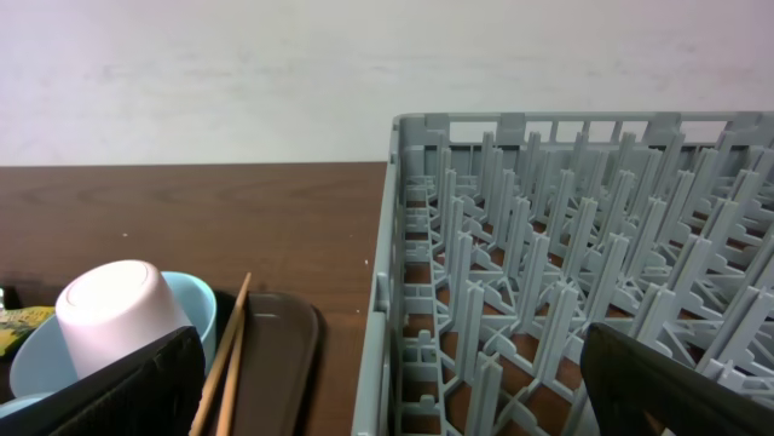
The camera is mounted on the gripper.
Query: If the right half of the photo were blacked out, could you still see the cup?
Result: yes
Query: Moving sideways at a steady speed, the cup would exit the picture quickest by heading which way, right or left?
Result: left
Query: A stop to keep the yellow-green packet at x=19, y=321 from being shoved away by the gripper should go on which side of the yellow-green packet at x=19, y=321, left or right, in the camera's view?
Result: left
